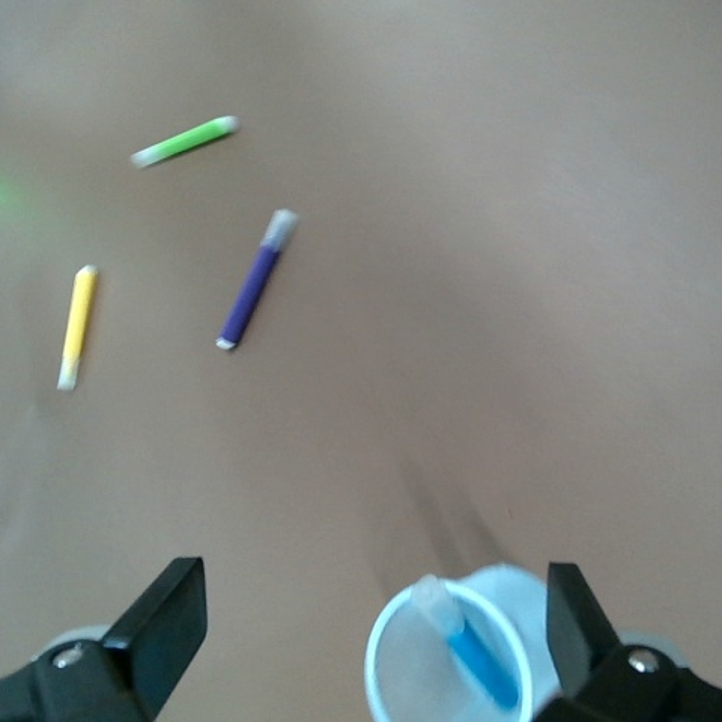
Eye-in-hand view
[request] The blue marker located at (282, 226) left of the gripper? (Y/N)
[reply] Y
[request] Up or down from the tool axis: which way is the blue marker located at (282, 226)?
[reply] It's up.
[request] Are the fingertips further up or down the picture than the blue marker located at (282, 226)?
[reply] The fingertips are further down in the picture.
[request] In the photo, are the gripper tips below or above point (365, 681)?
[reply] In the photo, the gripper tips are above point (365, 681).
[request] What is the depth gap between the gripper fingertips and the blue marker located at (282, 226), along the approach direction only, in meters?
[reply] It's 0.367 meters.
